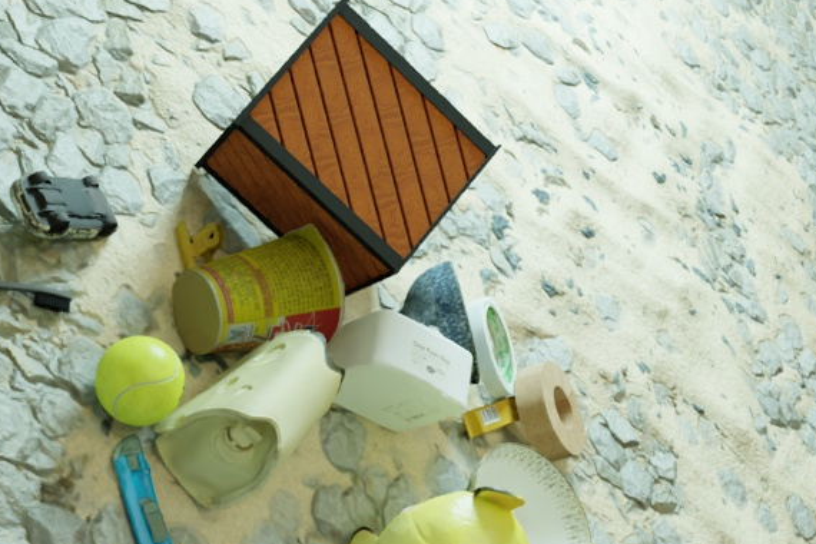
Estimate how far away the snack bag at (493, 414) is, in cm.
122.4
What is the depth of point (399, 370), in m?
1.060
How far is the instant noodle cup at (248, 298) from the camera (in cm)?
104.3
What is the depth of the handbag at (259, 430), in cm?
98.0
